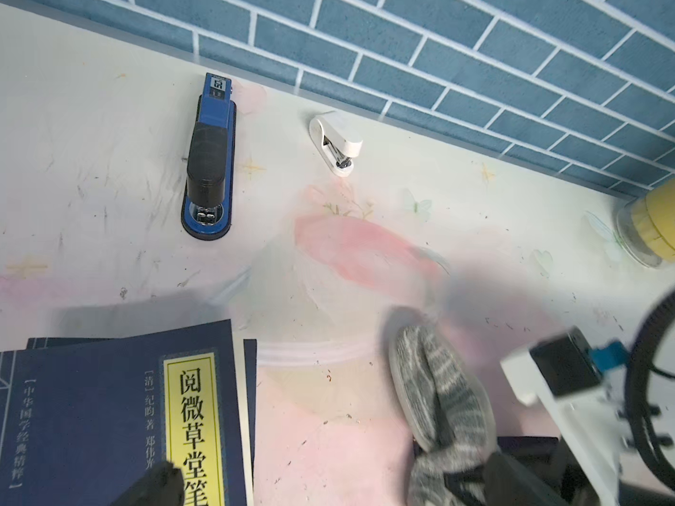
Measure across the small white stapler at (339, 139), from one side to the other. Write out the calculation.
Real size ≈ 4.4 cm
Opposite edges: (320, 153), (354, 130)
Apparent size = √((354 − 320)² + (153 − 130)²) = 41 px
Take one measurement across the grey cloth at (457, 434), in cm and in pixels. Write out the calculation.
Real size ≈ 6.2 cm
Opposite edges: (416, 440), (494, 430)
Apparent size = √((494 − 416)² + (440 − 430)²) = 79 px
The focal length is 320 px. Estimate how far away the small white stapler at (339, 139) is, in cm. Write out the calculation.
Distance from the camera = focal length × real size / apparent size = 320 × 4.4 / 41 = 34.3 cm
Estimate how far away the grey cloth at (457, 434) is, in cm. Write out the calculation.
Distance from the camera = focal length × real size / apparent size = 320 × 6.2 / 79 = 25.1 cm
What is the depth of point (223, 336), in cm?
17.6
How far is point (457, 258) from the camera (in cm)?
37.2
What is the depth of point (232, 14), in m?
0.343
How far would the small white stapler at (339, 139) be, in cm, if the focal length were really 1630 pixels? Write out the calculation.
Distance from the camera = focal length × real size / apparent size = 1630 × 4.4 / 41 = 174.9 cm
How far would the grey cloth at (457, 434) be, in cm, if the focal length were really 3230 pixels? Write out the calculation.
Distance from the camera = focal length × real size / apparent size = 3230 × 6.2 / 79 = 253.5 cm
